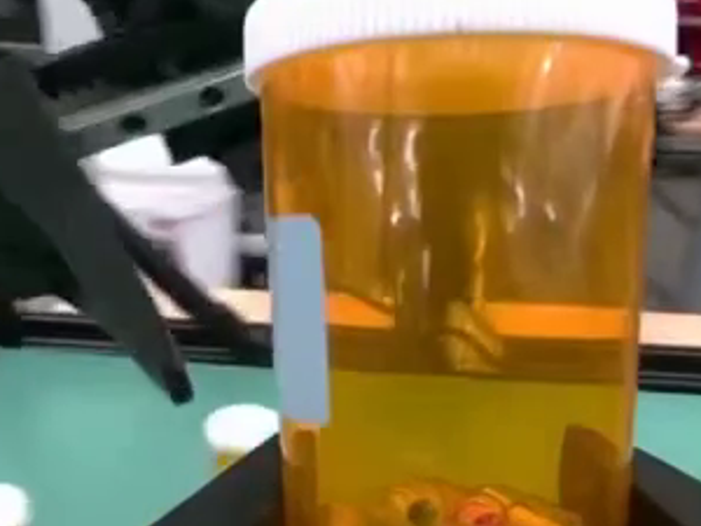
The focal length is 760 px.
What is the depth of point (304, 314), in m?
0.081
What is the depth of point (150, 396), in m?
0.599
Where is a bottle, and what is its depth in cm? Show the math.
Pixel: (456, 314)
Edges: (274, 319), (639, 319)
Apparent size = 639 - 274 = 365 px
True size: about 3.9 cm
Depth = focal length * true size / apparent size = 760 * 3.9 / 365 = 8.1 cm
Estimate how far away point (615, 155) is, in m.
0.075
